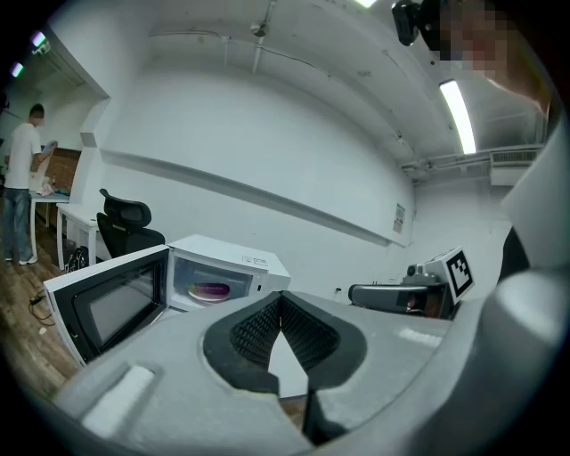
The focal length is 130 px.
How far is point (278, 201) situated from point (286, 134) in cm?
81.3

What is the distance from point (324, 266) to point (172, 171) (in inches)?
90.92

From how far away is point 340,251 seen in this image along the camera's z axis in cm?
195.1

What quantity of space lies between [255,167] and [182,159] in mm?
780

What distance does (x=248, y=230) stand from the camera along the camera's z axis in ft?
4.99

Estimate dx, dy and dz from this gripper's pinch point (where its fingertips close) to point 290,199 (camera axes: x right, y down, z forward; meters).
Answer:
(0.091, -0.360, 1.399)

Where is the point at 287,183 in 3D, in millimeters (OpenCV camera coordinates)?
(58, -475, 1478)

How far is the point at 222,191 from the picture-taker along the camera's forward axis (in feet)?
4.57

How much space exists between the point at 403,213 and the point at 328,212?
206.3 centimetres

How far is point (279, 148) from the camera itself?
1.41 meters

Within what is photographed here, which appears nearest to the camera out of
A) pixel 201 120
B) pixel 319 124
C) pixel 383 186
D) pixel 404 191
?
pixel 201 120

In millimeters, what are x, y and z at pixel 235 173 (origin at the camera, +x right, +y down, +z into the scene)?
(-480, -546, 1302)

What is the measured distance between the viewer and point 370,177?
1.88 metres

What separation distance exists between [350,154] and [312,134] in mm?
668

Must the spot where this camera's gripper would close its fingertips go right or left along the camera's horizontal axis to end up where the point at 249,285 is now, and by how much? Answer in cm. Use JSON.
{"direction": "left", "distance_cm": 12.4}

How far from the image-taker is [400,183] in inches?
86.55

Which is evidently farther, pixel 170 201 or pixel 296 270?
pixel 296 270

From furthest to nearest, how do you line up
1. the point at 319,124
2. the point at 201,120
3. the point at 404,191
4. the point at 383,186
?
the point at 404,191 > the point at 383,186 > the point at 319,124 > the point at 201,120

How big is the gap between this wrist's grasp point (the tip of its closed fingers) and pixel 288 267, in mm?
1677

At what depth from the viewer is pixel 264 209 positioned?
1.55 meters

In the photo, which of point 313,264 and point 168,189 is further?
point 313,264

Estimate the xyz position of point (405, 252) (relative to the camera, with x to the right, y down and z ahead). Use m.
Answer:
(3.025, 0.651, 2.590)

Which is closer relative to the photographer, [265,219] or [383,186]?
[265,219]

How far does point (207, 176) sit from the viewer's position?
132.6 cm

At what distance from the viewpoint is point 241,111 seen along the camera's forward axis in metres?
1.24

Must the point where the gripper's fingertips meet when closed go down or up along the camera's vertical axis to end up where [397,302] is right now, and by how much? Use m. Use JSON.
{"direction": "down", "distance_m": 0.043}

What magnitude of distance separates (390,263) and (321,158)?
8.608ft
